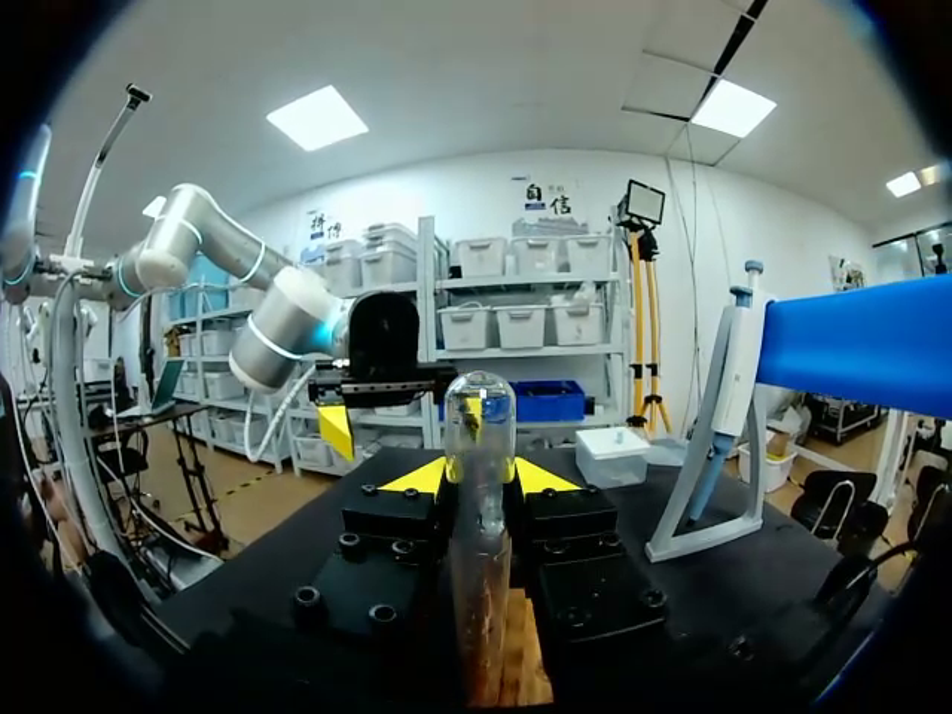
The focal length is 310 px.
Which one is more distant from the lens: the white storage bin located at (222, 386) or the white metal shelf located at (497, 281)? The more distant is the white storage bin.
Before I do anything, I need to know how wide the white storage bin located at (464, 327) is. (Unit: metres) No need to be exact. About 0.26 metres, judging by the image.
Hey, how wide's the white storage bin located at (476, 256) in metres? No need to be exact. Roughly 0.27 metres.
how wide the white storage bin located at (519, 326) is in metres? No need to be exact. Just about 0.25 metres.
